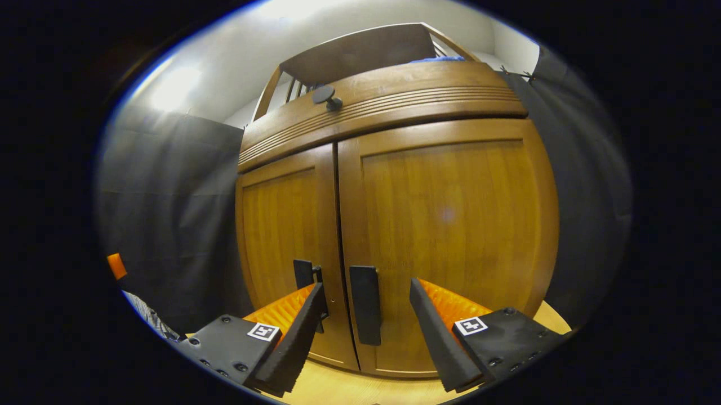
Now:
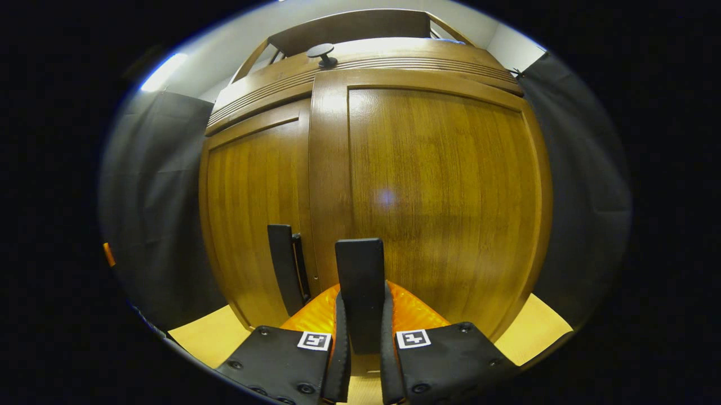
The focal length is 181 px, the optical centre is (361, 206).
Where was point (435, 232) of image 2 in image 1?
[430, 258]
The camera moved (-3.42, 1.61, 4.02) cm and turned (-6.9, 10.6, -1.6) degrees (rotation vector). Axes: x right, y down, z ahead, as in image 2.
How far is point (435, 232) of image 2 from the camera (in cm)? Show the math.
Same point in image 1: (430, 258)
Lens distortion: too large to triangulate
Estimated depth ≈ 17.8 cm
